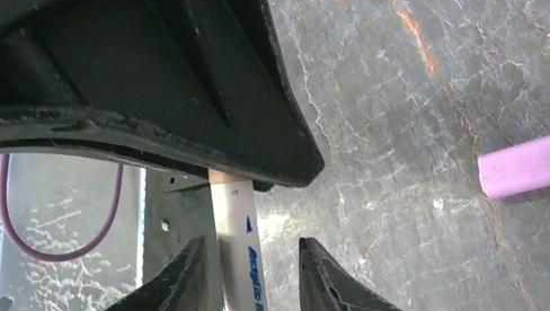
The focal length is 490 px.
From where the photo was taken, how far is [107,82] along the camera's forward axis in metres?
0.11

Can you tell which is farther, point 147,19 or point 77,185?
point 77,185

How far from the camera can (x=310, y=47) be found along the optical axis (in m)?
0.37

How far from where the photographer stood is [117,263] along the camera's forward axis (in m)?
0.47

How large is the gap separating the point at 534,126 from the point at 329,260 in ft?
0.62

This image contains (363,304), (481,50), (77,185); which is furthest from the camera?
(77,185)

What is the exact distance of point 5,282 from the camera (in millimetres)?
644

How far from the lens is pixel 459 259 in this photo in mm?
267

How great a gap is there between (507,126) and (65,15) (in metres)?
0.24

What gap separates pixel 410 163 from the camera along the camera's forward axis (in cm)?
29.8

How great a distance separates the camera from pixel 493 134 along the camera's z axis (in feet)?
0.89

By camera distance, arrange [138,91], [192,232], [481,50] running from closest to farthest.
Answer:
[138,91], [481,50], [192,232]

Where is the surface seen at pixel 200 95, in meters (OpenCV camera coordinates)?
(-0.019, -0.015, 0.124)

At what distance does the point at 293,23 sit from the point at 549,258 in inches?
9.65

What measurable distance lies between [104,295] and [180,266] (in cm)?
41.5

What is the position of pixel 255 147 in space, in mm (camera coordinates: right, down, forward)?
(-6, -2, 135)

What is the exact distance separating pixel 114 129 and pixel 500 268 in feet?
0.73

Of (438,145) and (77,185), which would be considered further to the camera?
(77,185)

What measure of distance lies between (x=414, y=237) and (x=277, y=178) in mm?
172

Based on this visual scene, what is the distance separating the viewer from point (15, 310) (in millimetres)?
611

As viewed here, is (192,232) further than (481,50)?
Yes

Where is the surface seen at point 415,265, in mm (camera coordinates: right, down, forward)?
(82, 64, 283)

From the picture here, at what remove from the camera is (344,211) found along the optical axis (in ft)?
1.06
